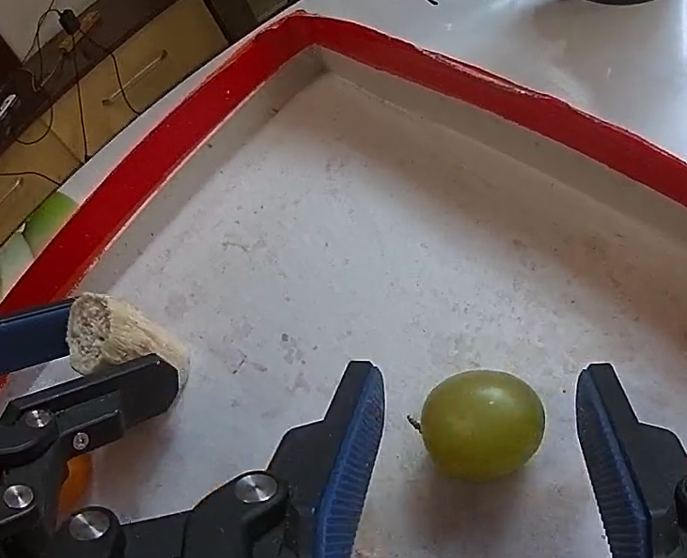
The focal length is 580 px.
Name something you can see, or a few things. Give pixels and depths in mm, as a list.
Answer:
- green grape (483,424): 118 mm

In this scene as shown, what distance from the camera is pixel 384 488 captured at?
0.143 m

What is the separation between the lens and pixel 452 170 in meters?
0.182

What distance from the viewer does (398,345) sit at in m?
0.160

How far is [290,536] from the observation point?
0.079 m

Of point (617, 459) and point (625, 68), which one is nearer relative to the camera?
point (617, 459)

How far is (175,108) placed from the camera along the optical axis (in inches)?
8.30

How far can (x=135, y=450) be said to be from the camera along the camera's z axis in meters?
0.179

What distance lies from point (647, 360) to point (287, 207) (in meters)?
0.129

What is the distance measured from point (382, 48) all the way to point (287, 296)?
9.0 cm

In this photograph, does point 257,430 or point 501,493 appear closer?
point 501,493

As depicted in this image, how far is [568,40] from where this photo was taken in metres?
0.203

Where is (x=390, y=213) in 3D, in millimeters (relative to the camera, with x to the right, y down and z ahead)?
(15, -21, 184)

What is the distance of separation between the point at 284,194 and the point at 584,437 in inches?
5.35

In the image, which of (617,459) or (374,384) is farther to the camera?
(374,384)

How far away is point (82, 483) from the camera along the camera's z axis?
0.573ft

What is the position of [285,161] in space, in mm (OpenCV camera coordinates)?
(-23, -44, 216)

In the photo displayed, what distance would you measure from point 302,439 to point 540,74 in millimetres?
166
